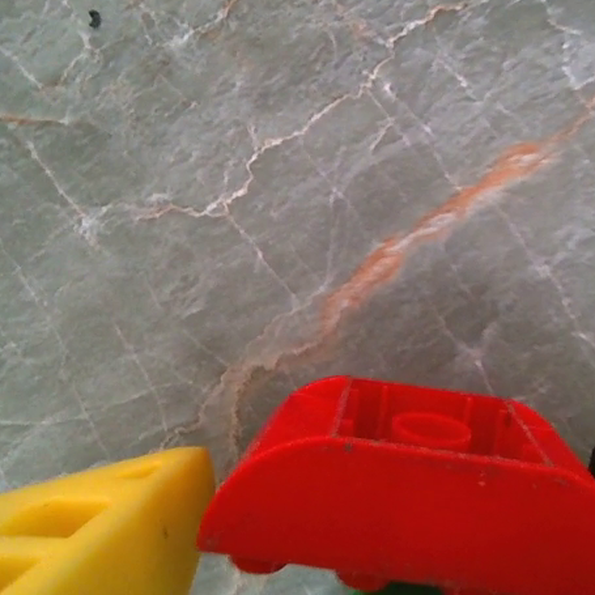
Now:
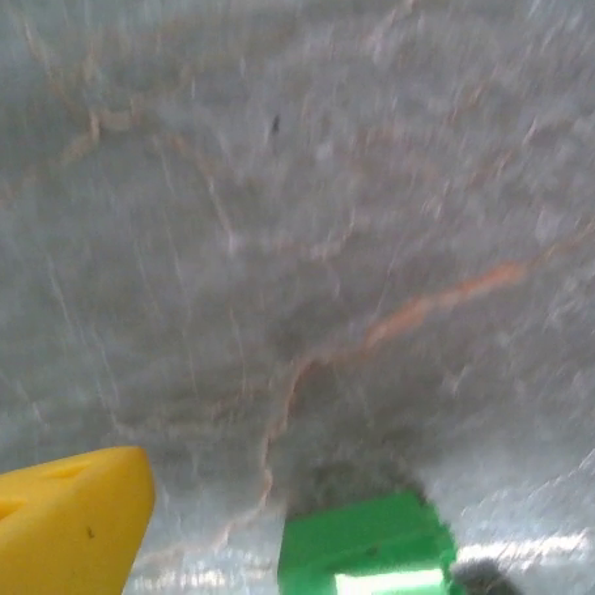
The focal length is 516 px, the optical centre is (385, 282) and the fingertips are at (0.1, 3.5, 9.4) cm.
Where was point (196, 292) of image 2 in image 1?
[61, 313]
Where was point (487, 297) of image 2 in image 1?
[501, 206]
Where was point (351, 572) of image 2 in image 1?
out of view
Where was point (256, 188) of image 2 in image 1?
[98, 131]
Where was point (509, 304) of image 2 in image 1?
[540, 207]
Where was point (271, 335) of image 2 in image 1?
[183, 347]
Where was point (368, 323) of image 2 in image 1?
[319, 295]
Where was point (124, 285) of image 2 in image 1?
out of view
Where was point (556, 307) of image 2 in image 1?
out of view
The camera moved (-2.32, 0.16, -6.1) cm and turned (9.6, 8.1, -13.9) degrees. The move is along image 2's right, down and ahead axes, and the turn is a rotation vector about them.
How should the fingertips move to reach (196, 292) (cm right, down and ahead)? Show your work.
Match in image 1: (61, 313)
Lens distortion: small
Without the rotation = (61, 313) rotated by (-9.6, -8.1, 13.9) degrees = (-65, 310)
Parallax in x = -65 − 196 = -261 px
Pixels from centre = -65 − 385 = -450 px
Depth = (focal length × move right − pixels from centre × move ahead) / parallax = (516 × (-2.32) − (-450) × (-6.1)) / (-261) = (-1197.12 − 2745) / (-261) = -3942.12 / (-261) = 15.1 cm
Right of the camera = (x − centre x) × depth / focal length = (196 − 385) × 15.1 / 516 = -5.5 cm
Down from the camera = (y − centre y) × depth / focal length = (292 − 282) × 15.1 / 516 = 0.3 cm
Offset = (right, down, depth) − fingertips = (-5.5, 0.3, 15.1) − (0.1, 3.5, 9.4) = (-5.6, -3.2, 5.7) cm
Between the fingers? no
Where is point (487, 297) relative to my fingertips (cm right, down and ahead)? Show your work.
Match in image 1: (501, 206)
Lens distortion: small
Without the rotation = (501, 206) rotated by (-9.6, -8.1, 13.9) degrees = (430, 313)
Parallax in x = 430 − 487 = -57 px
Pixels from centre = 430 − 385 = 45 px
Depth = (focal length × move right − pixels from centre × move ahead) / parallax = (516 × (-2.32) − 45 × (-6.1)) / (-57) = (-1197.12 − (-274.5)) / (-57) = -922.62 / (-57) = 16.2 cm
Right of the camera = (x − centre x) × depth / focal length = (487 − 385) × 16.2 / 516 = 3.2 cm
Down from the camera = (y − centre y) × depth / focal length = (297 − 282) × 16.2 / 516 = 0.5 cm
Offset = (right, down, depth) − fingertips = (3.2, 0.5, 16.2) − (0.1, 3.5, 9.4) = (3.1, -3.0, 6.8) cm
Between the fingers? no
